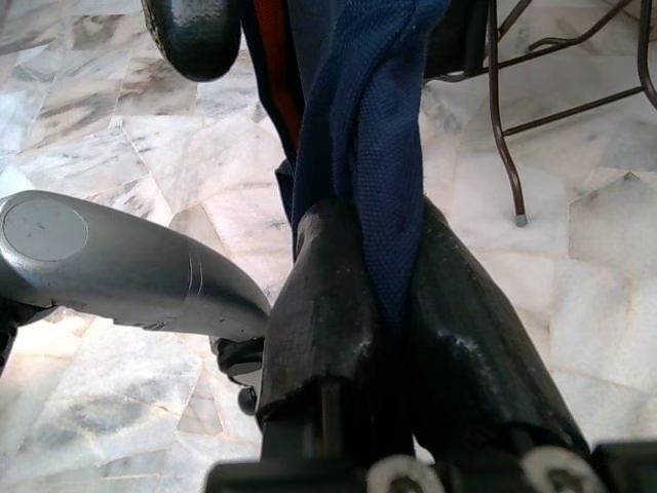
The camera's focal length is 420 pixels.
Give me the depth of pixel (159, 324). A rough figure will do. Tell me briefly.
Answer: Pixel (159, 324) sits 37cm from the camera.
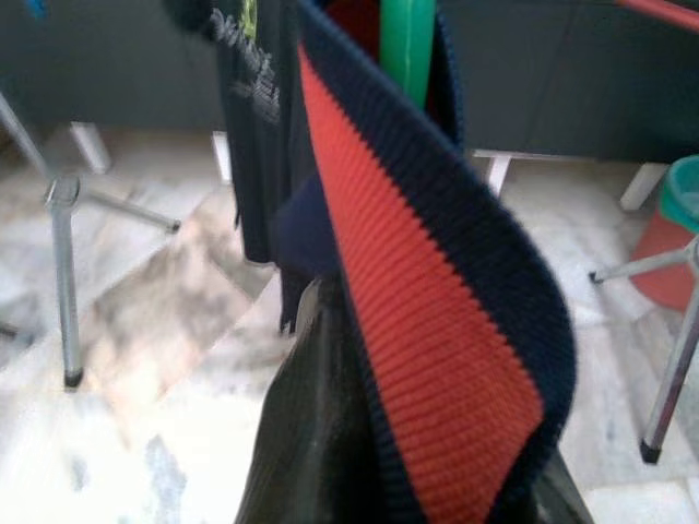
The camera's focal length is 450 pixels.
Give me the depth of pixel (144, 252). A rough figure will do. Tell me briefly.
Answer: Pixel (144, 252) sits 103cm from the camera.
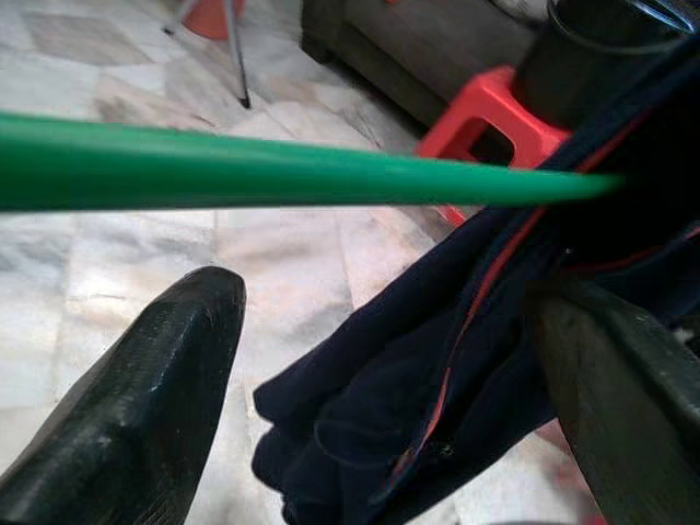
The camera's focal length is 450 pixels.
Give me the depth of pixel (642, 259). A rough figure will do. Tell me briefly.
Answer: Pixel (642, 259) sits 10cm from the camera.
